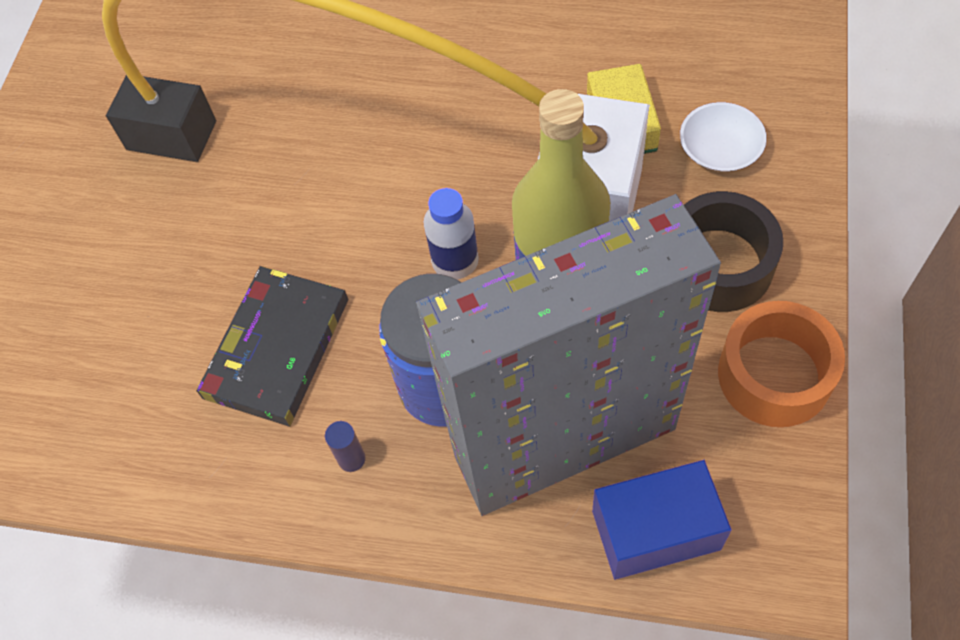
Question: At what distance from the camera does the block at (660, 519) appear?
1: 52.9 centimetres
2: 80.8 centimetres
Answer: 2

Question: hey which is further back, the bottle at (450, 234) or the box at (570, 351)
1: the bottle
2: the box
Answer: 1

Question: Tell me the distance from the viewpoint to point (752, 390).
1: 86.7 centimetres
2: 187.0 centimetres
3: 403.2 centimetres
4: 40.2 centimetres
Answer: 1

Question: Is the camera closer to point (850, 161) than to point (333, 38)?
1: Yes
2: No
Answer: 2

